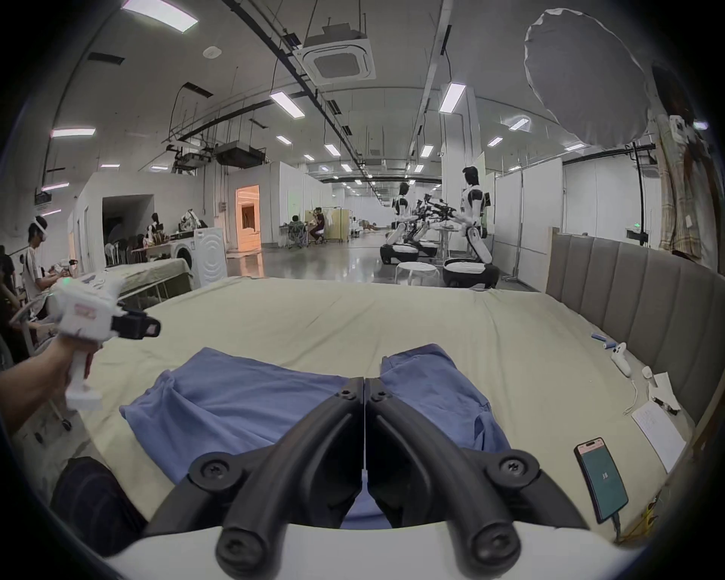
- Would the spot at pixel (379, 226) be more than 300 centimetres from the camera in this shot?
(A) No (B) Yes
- B
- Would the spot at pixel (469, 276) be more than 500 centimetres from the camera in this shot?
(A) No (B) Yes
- A
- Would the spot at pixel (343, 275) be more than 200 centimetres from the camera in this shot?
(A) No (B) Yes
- B
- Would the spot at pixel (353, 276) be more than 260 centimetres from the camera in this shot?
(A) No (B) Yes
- B
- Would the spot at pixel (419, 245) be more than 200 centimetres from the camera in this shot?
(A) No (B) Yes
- B
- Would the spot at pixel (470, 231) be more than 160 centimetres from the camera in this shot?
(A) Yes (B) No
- A
